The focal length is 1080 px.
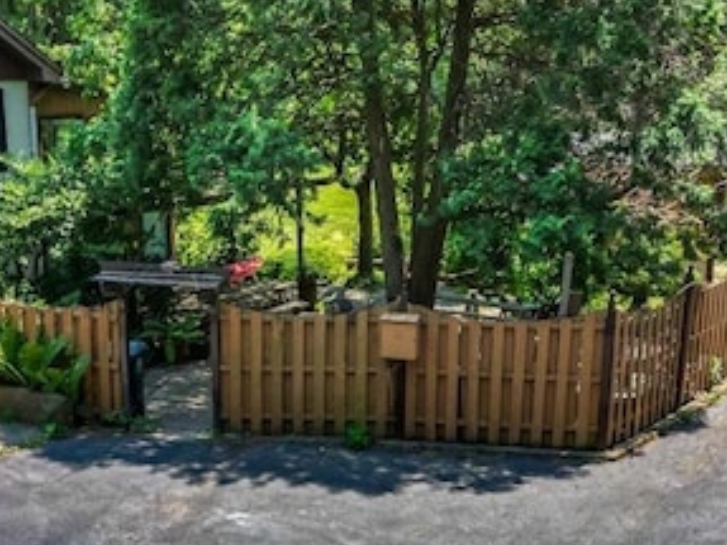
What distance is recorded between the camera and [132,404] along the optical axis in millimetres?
12661

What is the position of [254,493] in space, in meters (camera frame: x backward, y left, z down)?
(-10.25, 1.05, 2.13)

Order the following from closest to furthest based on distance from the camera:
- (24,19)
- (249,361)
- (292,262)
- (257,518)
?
1. (257,518)
2. (249,361)
3. (292,262)
4. (24,19)

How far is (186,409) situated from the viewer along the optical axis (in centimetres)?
1350

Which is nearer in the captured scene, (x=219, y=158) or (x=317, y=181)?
(x=219, y=158)

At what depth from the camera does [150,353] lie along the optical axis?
52.9ft

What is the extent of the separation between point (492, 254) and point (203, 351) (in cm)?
507

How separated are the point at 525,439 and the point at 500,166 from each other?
11.7ft

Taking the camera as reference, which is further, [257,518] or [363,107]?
[363,107]

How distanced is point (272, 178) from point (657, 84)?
4.82m

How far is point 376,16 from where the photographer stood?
46.7 ft

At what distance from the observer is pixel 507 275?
1491 cm

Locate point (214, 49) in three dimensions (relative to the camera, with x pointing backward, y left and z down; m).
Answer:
(-14.73, 2.01, -2.98)

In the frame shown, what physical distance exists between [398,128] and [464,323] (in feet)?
20.3

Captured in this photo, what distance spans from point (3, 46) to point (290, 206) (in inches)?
361

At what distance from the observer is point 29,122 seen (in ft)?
70.9

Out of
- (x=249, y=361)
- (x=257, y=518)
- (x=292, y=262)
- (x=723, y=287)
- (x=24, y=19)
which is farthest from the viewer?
(x=24, y=19)

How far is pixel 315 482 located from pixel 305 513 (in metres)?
0.87

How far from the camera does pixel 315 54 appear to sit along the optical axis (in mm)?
14902

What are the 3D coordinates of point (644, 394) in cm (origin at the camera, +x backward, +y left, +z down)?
(-1242, -325, 141)

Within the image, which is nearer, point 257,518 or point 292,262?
point 257,518

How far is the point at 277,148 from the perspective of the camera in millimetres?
13320

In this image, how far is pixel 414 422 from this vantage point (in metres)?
12.0
